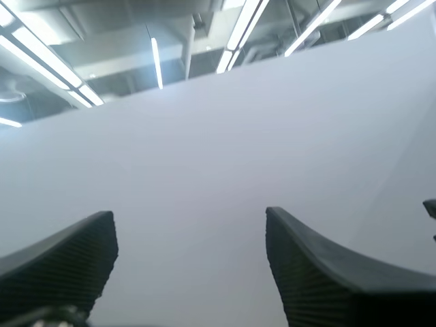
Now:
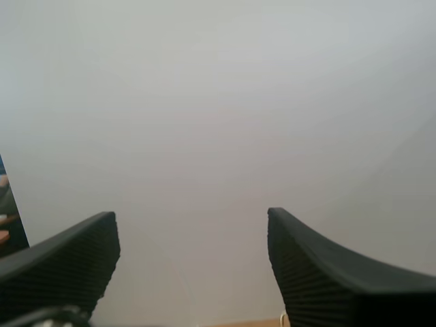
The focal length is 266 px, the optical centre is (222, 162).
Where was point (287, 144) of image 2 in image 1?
[247, 262]
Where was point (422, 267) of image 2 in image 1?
out of view
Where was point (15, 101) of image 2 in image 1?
out of view
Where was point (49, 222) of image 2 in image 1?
out of view
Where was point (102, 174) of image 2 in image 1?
out of view
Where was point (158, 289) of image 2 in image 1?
out of view
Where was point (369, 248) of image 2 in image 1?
out of view
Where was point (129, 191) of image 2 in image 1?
out of view
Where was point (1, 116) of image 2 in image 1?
out of view
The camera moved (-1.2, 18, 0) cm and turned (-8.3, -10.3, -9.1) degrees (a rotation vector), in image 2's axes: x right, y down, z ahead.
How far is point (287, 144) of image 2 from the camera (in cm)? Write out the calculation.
Same point in image 1: (247, 262)
Lens distortion: small
Corrected for the turn = (247, 262) rotated by (8.3, 10.3, 9.1) degrees = (281, 229)
Parallax in y = 229 - 144 = 85 px
Pixels from centre = 229 - 162 = 67 px
Depth = (focal length * move down - pixels from centre * move ahead) / parallax = (266 * 18 - 67 * 0) / 85 = (4788 - 0) / 85 = 4788 / 85 = 56.3 cm
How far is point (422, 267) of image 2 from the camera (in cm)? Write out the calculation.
Same point in image 1: out of view, so can't triangulate
Depth ~ 56.9 cm
